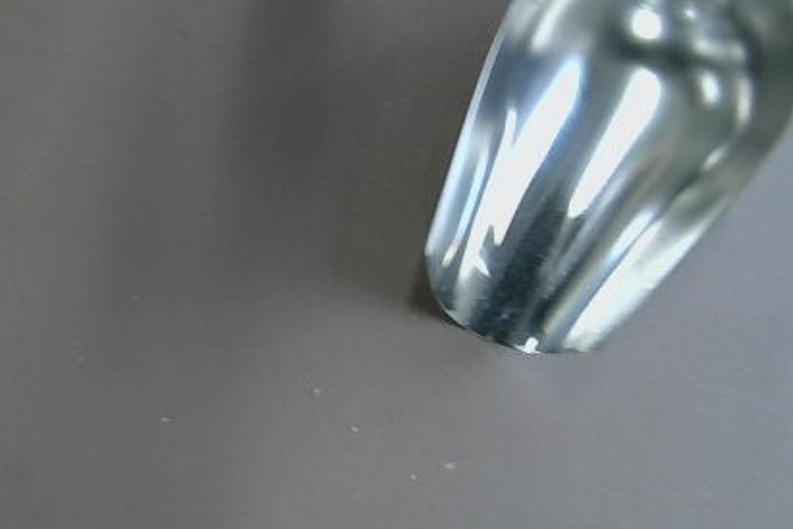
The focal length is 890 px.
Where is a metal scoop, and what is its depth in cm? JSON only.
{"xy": [620, 122], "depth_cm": 30.6}
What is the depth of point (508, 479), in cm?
31.9
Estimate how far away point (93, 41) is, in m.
0.325
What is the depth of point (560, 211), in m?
0.308
